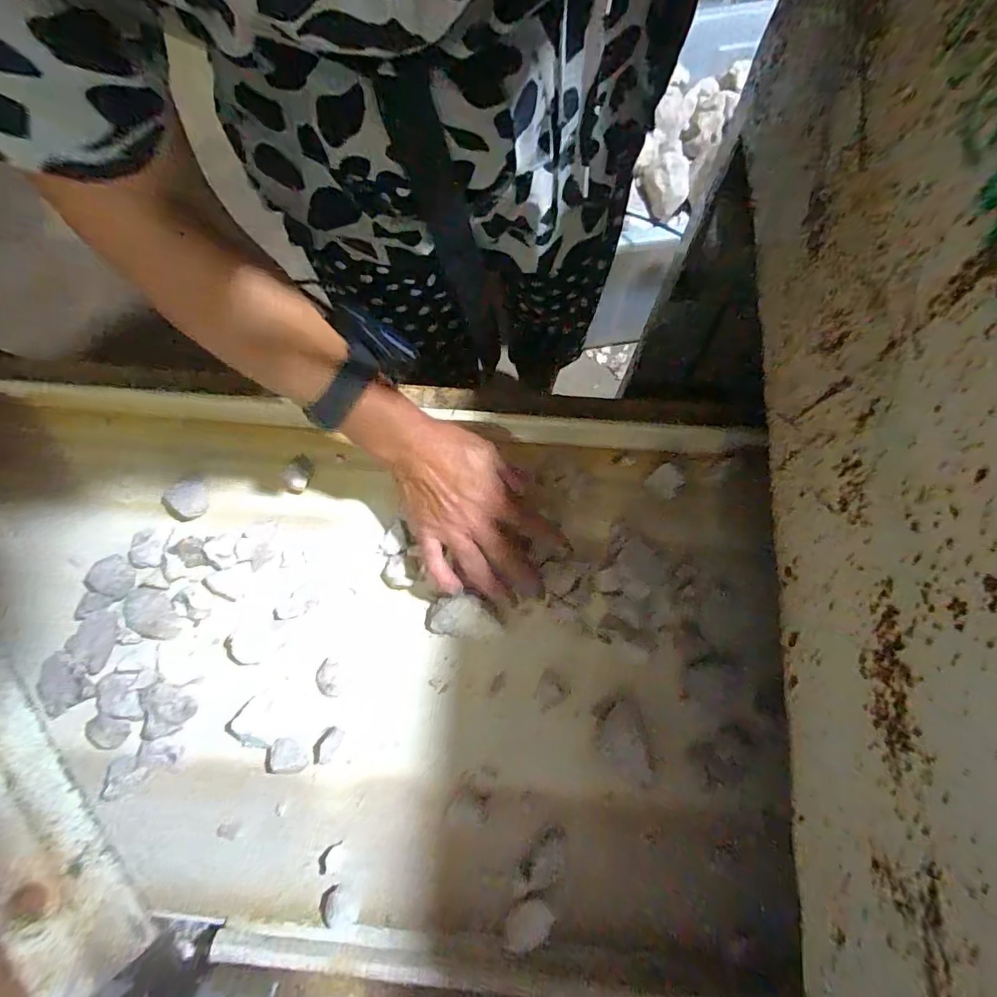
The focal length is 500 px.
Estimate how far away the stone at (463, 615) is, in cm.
40.4
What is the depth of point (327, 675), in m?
0.40
